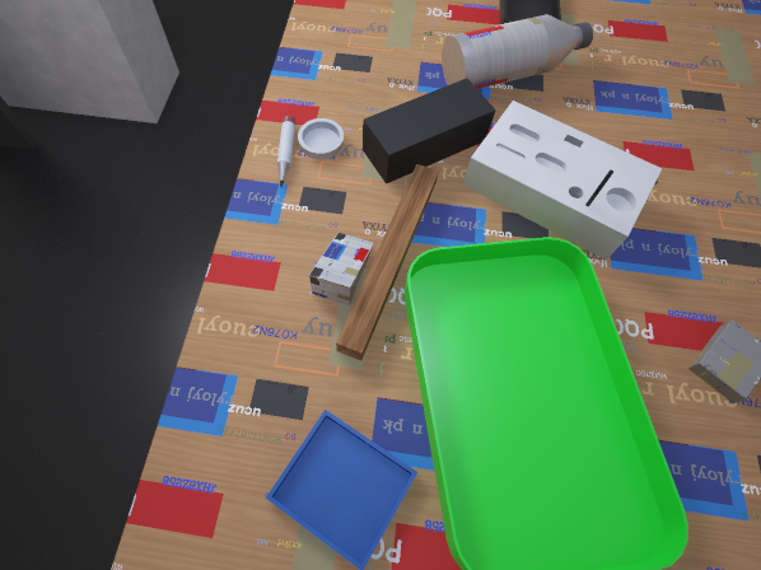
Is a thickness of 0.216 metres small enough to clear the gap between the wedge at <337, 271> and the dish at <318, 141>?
nope
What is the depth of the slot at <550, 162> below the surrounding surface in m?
about 0.008 metres
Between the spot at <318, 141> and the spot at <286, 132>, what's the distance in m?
about 0.038 metres
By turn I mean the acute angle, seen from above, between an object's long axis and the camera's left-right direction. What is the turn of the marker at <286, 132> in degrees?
about 90°
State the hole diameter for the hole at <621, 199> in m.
about 0.029 metres
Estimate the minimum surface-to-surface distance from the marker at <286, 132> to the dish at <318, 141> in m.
about 0.006 metres
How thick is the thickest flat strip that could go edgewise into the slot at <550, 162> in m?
about 0.017 metres
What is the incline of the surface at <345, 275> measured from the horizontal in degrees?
about 29°
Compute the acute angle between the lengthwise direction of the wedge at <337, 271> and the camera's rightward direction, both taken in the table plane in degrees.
about 72°
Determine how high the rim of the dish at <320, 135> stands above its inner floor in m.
about 0.010 metres
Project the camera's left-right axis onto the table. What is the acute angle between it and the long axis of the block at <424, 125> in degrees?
about 29°
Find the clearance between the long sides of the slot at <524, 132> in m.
about 0.014 metres
